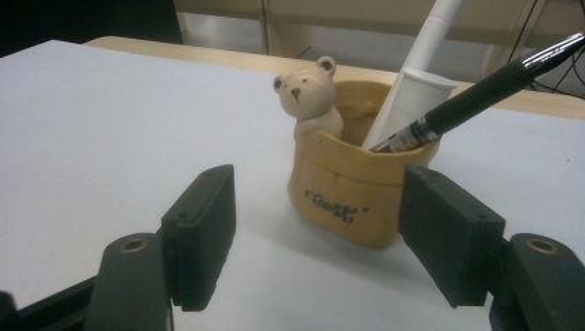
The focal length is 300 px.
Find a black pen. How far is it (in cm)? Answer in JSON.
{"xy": [515, 76], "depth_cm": 11.5}
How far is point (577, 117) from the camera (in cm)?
31.1
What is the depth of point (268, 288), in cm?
17.2
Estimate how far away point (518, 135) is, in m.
0.265
